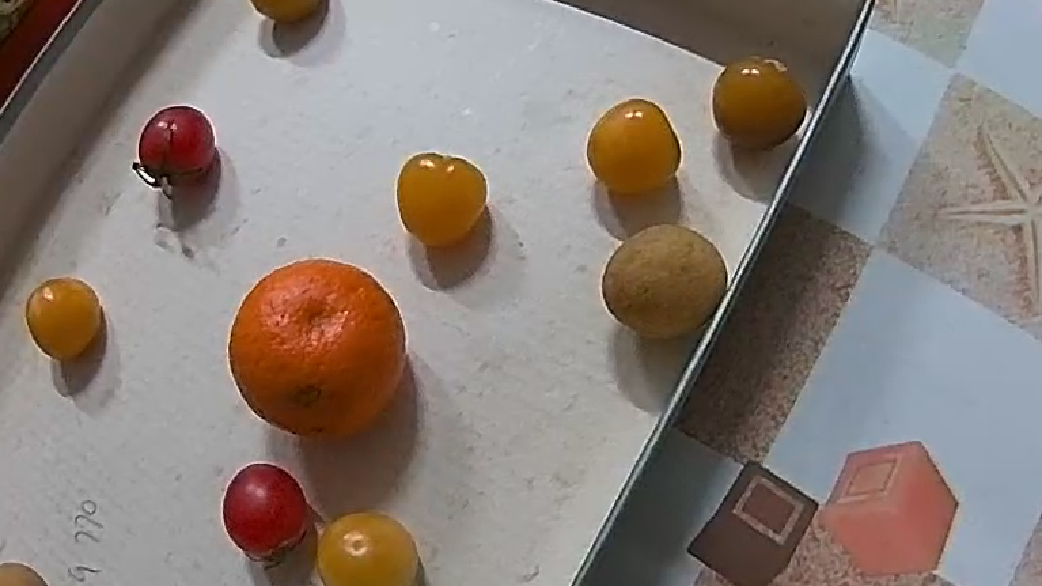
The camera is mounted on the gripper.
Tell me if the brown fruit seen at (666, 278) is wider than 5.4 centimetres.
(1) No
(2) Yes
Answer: (1) No
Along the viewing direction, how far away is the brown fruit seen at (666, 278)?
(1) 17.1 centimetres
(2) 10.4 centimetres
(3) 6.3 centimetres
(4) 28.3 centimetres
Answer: (1) 17.1 centimetres
